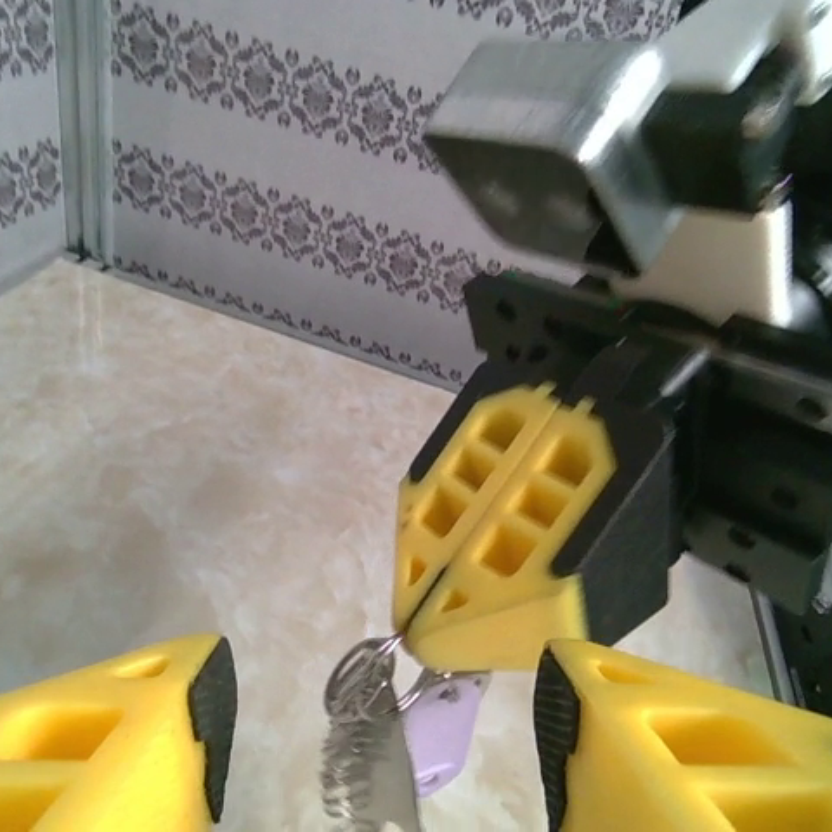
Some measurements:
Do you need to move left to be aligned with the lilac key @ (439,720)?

No.

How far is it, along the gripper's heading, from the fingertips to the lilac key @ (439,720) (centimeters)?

4.8 cm.

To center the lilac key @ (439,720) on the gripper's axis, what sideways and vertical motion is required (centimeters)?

Right 1.3 cm and down 6.6 cm.

